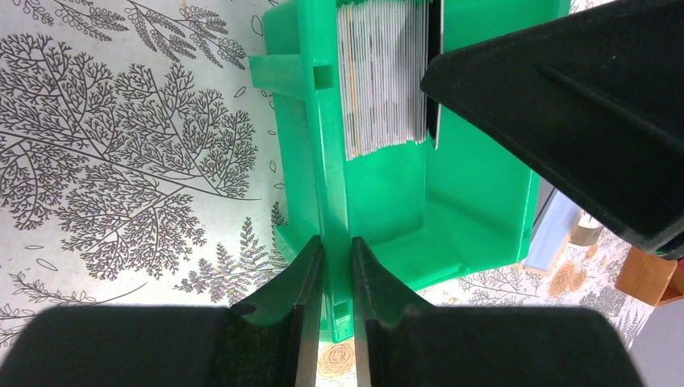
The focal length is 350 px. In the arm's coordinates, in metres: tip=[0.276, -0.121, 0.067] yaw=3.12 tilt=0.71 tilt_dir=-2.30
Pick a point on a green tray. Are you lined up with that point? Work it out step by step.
Green tray: pixel (438, 205)
Going straight down, the gripper lands at: (307, 214)
Error right in the image ≈ 0.097 m
Error up in the image ≈ -0.015 m (as if seen from straight overhead; perspective puts the point's pixel above the landing spot)
Image right, in the arm's axes = (cos(yaw), sin(yaw)) = (cos(3.12), sin(3.12)) = (-1.000, 0.022)
Image up, in the arm's axes = (-sin(yaw), cos(yaw)) = (-0.022, -1.000)
Move = error right · image right + error up · image up = 0.097 · (-1.000, 0.022) + (-0.015) · (-0.022, -1.000) = (-0.097, 0.017) m
New position = tip + move = (0.276, -0.121) + (-0.097, 0.017) = (0.179, -0.104) m
Distance to move = √((-0.097)² + 0.017²) = 0.098 m
Lined up (within 0.02 m)? 0.098 ≥ 0.02, so no
